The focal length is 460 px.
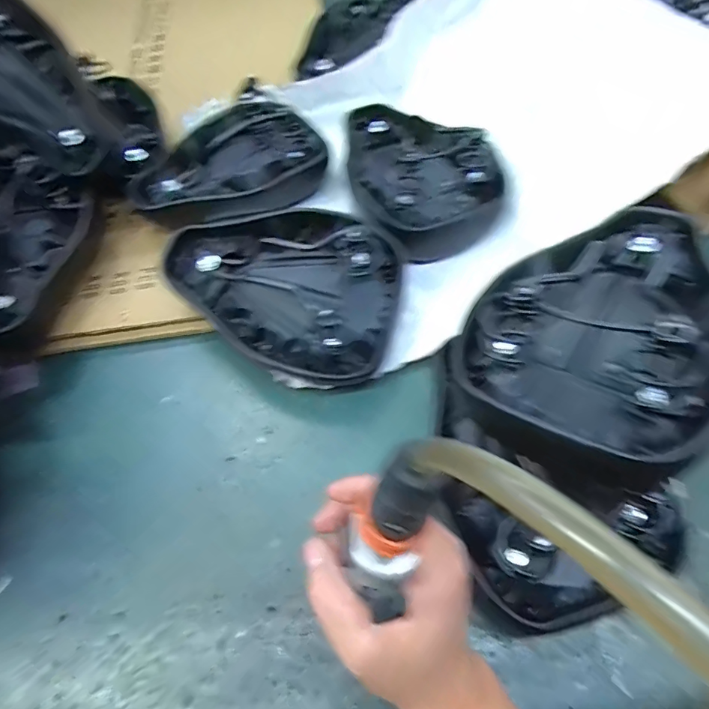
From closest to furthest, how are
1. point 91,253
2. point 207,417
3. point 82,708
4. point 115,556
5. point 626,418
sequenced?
point 626,418 → point 82,708 → point 115,556 → point 207,417 → point 91,253

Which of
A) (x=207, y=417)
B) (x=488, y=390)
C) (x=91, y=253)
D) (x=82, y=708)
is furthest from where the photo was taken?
(x=91, y=253)

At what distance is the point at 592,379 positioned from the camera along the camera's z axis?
0.342 m

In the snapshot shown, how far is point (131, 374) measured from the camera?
1.799 feet

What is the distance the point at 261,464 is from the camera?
1.650 feet

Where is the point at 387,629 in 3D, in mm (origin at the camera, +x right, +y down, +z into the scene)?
(17, 139, 235)

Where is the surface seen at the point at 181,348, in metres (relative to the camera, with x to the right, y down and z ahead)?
(-0.211, -0.008, 0.566)

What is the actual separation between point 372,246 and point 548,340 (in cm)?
19.5

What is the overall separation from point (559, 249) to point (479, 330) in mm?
134

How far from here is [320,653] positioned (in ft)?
1.319

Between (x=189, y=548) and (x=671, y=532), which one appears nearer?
(x=671, y=532)

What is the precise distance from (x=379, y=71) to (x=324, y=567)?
0.730m

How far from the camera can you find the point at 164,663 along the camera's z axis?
1.335ft

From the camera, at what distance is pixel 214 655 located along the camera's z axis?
0.408 meters

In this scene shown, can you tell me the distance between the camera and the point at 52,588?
0.438 metres

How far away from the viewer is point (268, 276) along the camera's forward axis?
0.539 metres

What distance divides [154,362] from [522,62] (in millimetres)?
760

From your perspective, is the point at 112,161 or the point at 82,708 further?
the point at 112,161

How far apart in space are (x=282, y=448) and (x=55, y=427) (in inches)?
10.20

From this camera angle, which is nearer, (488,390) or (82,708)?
(488,390)

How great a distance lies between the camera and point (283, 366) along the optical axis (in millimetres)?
518

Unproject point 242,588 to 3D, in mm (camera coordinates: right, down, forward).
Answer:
(-105, 219, 433)

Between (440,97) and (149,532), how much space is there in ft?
2.510
